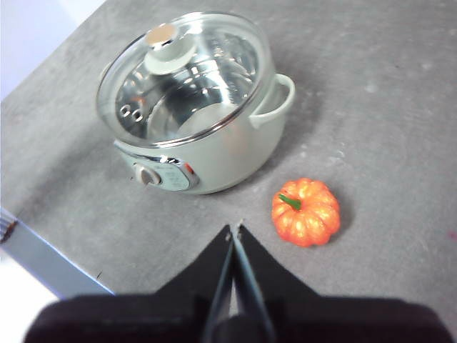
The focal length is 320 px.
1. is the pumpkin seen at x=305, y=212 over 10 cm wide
no
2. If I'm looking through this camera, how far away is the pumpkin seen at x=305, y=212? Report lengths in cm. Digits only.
36.6
